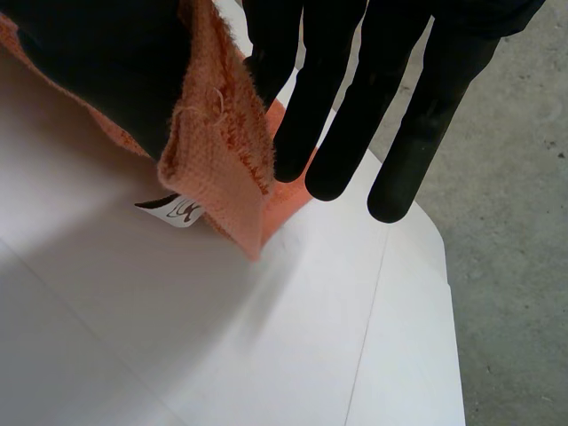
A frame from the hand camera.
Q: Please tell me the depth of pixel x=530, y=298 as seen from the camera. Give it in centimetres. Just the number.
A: 62.3
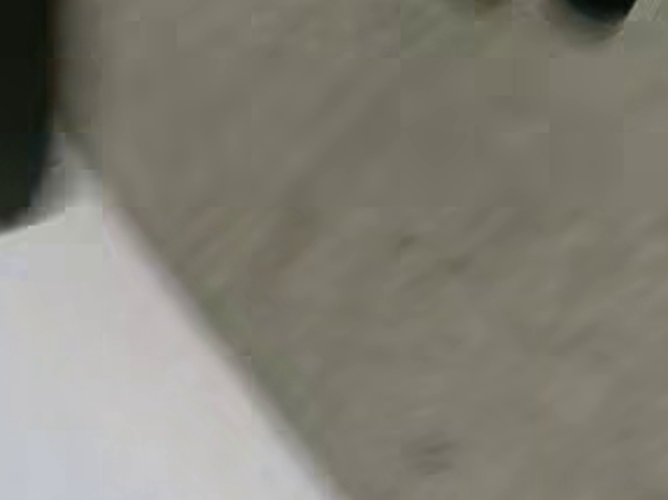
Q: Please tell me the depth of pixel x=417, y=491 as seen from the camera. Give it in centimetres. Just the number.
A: 61.1
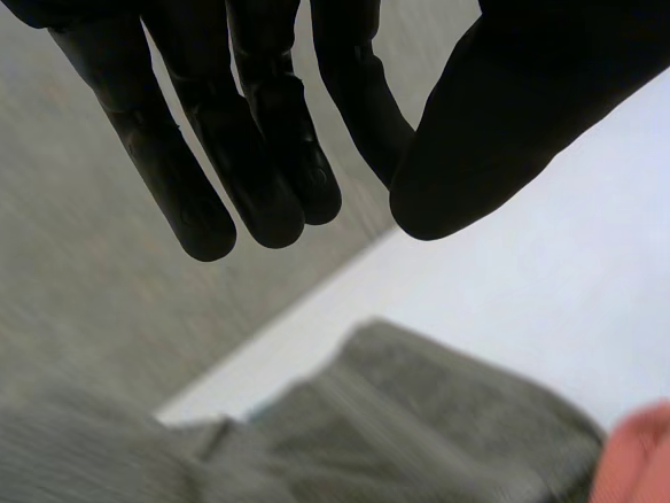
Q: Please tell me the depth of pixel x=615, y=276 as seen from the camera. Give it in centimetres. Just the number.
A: 35.6
